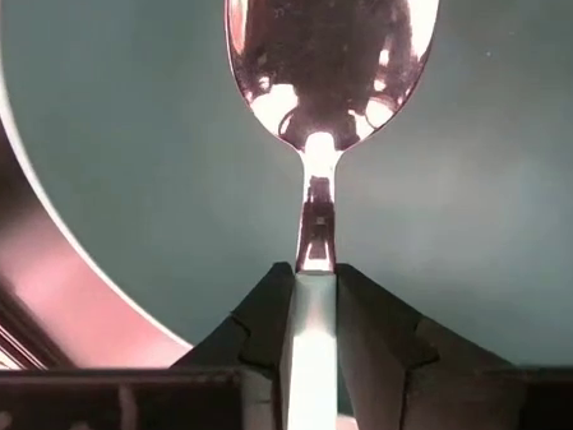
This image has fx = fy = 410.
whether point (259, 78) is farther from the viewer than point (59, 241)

no

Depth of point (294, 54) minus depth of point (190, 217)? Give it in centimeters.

-3.8cm

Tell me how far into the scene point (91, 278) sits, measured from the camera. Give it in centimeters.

30.3cm

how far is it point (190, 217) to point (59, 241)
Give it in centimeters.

19.2cm

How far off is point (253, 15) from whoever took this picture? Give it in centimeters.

9.5cm

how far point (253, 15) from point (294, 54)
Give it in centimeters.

1.3cm

